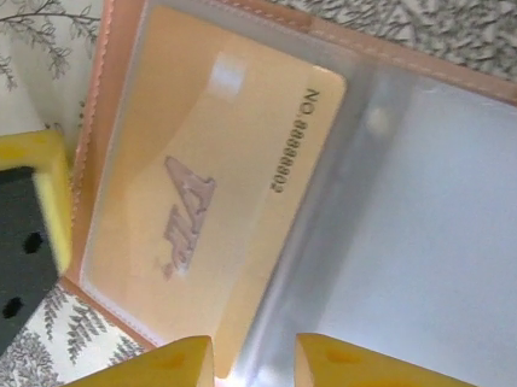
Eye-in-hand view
my fingertips and the card holder near x=447, y=233: how far apart? Report lengths in inches. No need to be exact.
roughly 2 inches
Fingertips to the pocketed credit card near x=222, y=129: how far? Report lengths in inches. No need to be exact.
roughly 2 inches
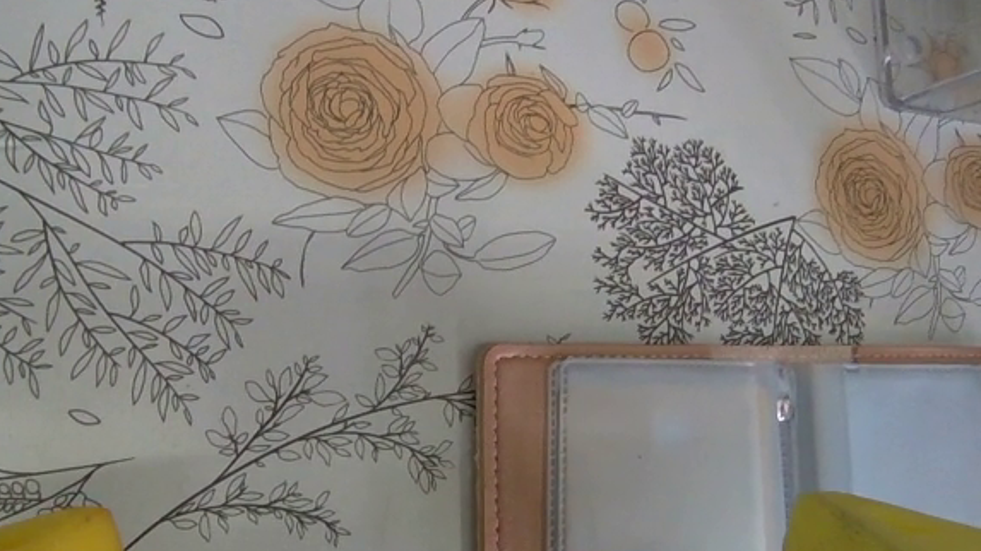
my fingertips and the card holder near x=648, y=468: how far apart? Report lengths in inches. No need to be exact.
roughly 3 inches
